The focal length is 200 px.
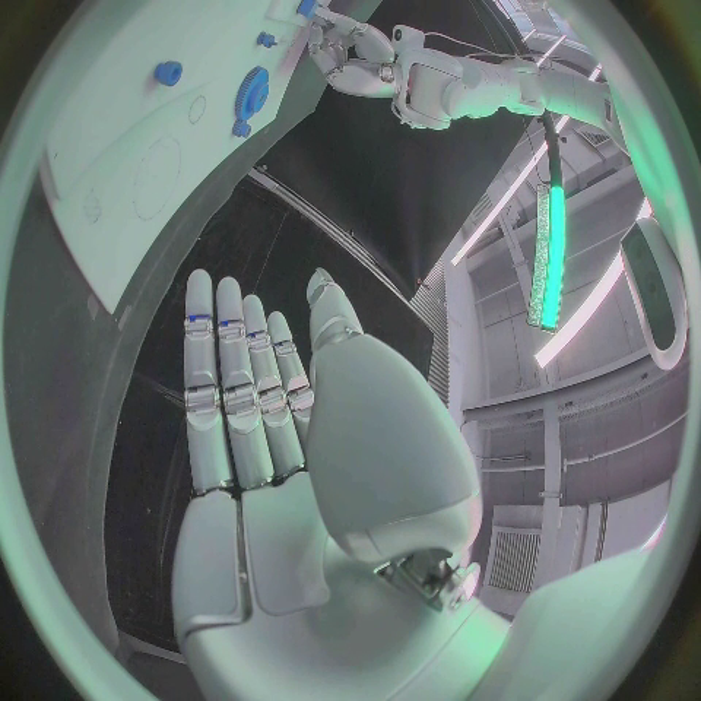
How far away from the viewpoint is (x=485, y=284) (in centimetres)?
277.6

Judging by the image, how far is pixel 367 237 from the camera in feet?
4.144

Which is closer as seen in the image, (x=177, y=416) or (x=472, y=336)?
(x=177, y=416)

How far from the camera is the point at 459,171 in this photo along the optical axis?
92.9 cm

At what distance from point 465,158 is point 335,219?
916mm

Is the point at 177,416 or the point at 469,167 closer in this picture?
the point at 177,416

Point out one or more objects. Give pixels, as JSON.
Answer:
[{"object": "gear", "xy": [250, 91]}]

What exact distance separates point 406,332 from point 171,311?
1.281 m

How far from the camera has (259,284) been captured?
2.587 ft

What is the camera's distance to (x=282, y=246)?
868 mm

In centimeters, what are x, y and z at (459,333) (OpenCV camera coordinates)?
(149.5, -16.9, 229.0)

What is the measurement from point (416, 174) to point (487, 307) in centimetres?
259.0

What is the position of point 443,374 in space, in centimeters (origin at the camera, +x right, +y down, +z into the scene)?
(92.2, 18.2, 168.5)

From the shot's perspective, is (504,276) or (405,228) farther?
(504,276)

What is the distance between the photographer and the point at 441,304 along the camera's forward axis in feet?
6.115

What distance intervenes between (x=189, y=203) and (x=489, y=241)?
13.666 feet

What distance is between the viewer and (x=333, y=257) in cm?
102.0

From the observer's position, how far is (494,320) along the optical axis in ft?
8.441
